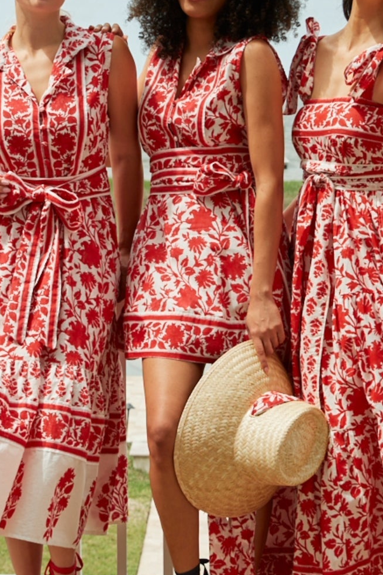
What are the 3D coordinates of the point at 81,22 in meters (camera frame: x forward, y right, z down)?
(2.67, -0.28, -0.67)

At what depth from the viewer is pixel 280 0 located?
2.55 meters

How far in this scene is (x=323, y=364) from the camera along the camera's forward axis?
8.23ft

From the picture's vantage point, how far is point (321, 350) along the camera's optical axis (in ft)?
8.22

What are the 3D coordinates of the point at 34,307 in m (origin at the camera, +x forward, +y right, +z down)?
(2.48, -0.37, 0.05)

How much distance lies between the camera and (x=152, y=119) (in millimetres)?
2562

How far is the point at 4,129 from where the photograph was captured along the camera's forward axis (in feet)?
8.16

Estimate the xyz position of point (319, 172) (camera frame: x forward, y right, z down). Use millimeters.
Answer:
(2542, 308, -277)

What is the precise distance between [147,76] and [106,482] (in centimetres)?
103

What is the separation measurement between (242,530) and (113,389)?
0.46 m

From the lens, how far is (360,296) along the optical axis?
2.48 meters

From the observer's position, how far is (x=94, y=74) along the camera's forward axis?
254 cm

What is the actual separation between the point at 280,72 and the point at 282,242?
0.42 m

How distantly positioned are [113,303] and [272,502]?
66cm

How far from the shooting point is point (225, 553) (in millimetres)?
2541

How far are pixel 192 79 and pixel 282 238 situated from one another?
1.47 feet

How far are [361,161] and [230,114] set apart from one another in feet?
1.08

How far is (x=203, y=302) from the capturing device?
2.48m
